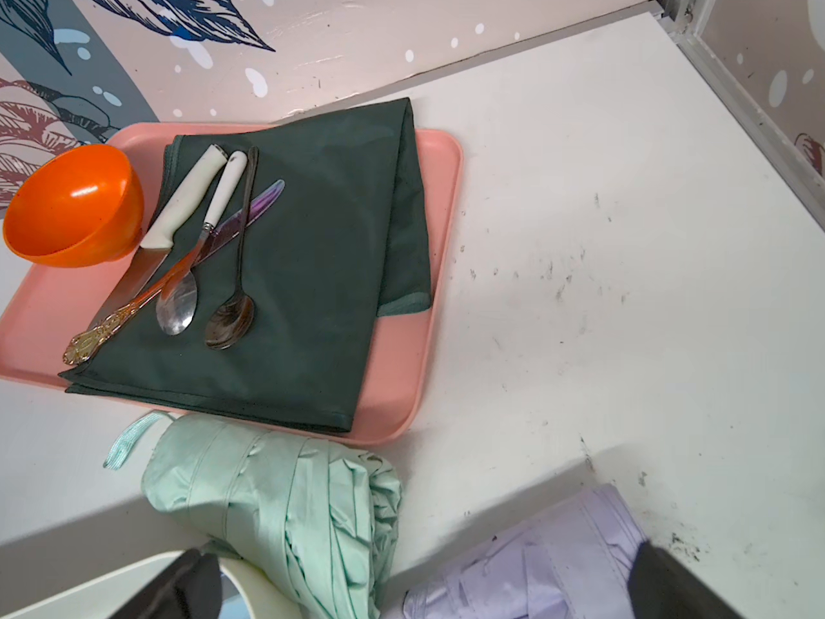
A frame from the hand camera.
If I wanted my jaws lined up with the pink tray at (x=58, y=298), how far would I slide sideways? No need to be exact. Use a full sentence.
Answer: The left-right offset of the pink tray with respect to the end effector is 33 centimeters left.
Robot, how far forward along the approach axis is the pink tray from your fingertips? No need to be exact. Use a full sentence.
Answer: Moving straight along its axis, the tool tip reaches the level of the pink tray after 30 centimeters.
